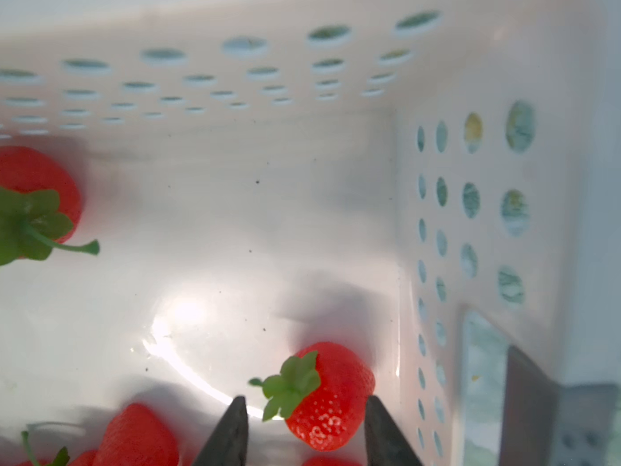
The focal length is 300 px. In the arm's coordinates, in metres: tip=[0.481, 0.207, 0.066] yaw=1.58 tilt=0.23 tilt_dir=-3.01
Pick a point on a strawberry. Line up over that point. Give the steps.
Strawberry: pixel (318, 394)
Spot straight below the gripper: (297, 361)
Gap right in the picture ≈ 0.009 m
Gap up in the picture ≈ -0.010 m
Picture right, in the arm's axes = (cos(yaw), sin(yaw)) = (cos(1.58), sin(1.58)) = (-0.009, 1.000)
Picture up, in the arm's axes = (-sin(yaw), cos(yaw)) = (-1.000, -0.009)
Move = gap right * picture right + gap up * picture up = 0.009 * (-0.009, 1.000) + (-0.010) * (-1.000, -0.009) = (0.010, 0.009) m
Goal = tip + move = (0.481, 0.207) + (0.010, 0.009) = (0.491, 0.216) m
Length of the move = sqrt(0.010^2 + 0.009^2) = 0.013 m
Already lined up (within 0.02 m)? 0.013 < 0.02, so yes
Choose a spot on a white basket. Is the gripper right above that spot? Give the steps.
White basket: pixel (256, 211)
Spot straight below the gripper: (297, 361)
Gap right in the picture ≈ -0.018 m
Gap up in the picture ≈ 0.055 m
Picture right, in the arm's axes = (cos(yaw), sin(yaw)) = (cos(1.58), sin(1.58)) = (-0.009, 1.000)
Picture up, in the arm's axes = (-sin(yaw), cos(yaw)) = (-1.000, -0.009)
Move = gap right * picture right + gap up * picture up = -0.018 * (-0.009, 1.000) + 0.055 * (-1.000, -0.009) = (-0.055, -0.018) m
Goal = tip + move = (0.481, 0.207) + (-0.055, -0.018) = (0.426, 0.189) m
Length of the move = sqrt((-0.055)^2 + (-0.018)^2) = 0.058 m
Lined up (within 0.02 m)? 0.058 >= 0.02, so no
